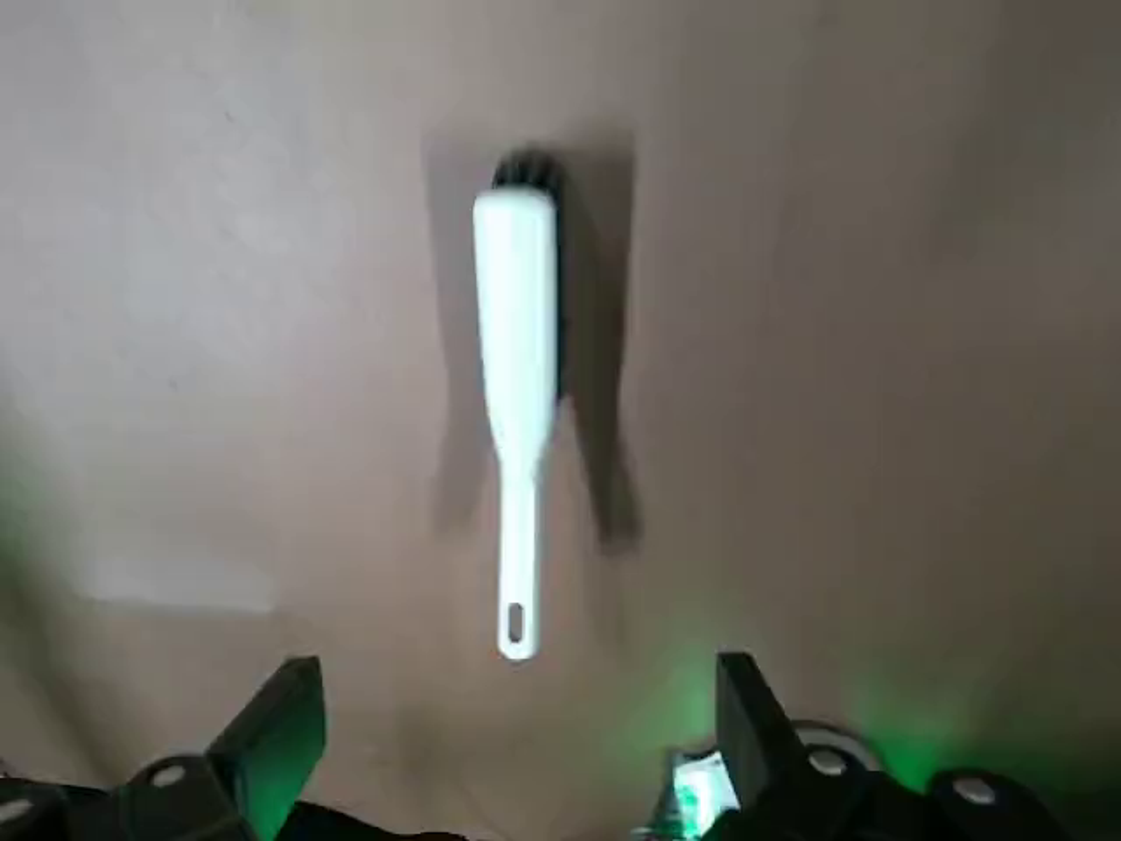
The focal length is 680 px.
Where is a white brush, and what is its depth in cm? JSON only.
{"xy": [515, 211], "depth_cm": 31.3}
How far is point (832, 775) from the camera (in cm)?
9.3
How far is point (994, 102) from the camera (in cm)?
31.2
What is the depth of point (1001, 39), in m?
0.300
